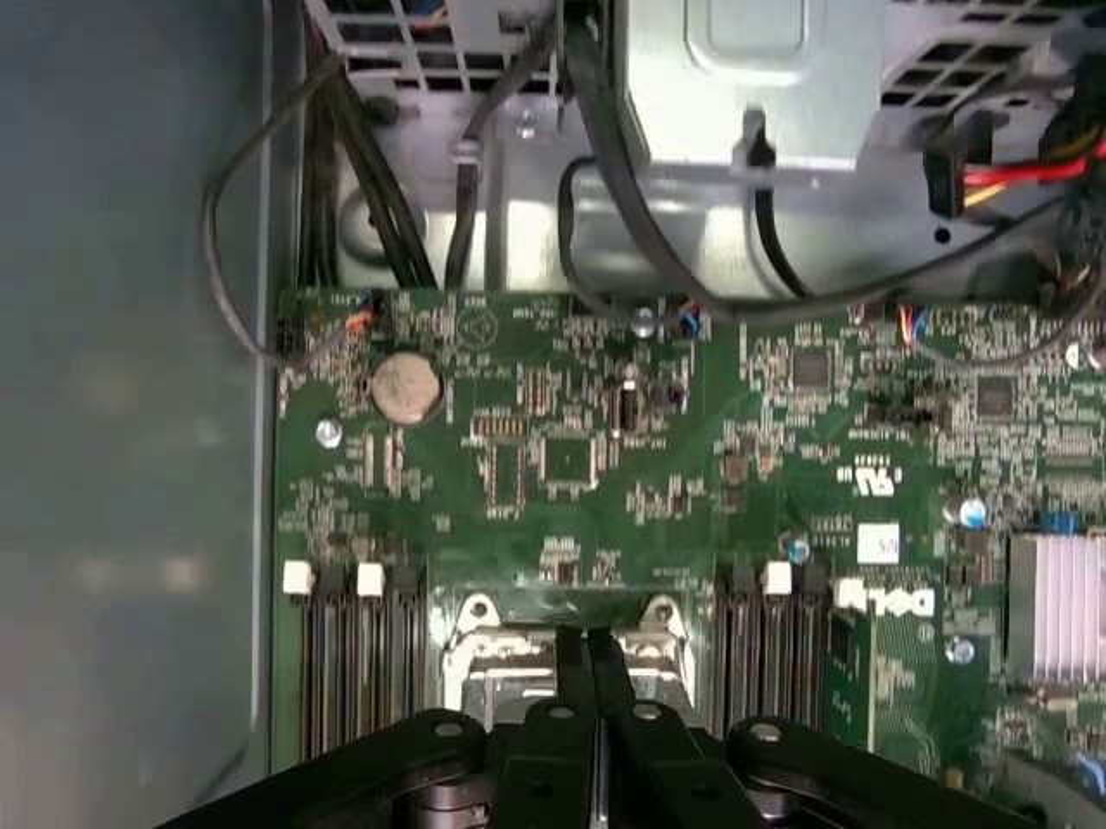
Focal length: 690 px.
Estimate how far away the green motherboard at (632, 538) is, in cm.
20.9
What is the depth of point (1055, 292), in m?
0.210
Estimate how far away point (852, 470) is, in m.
0.213
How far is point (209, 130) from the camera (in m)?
0.170
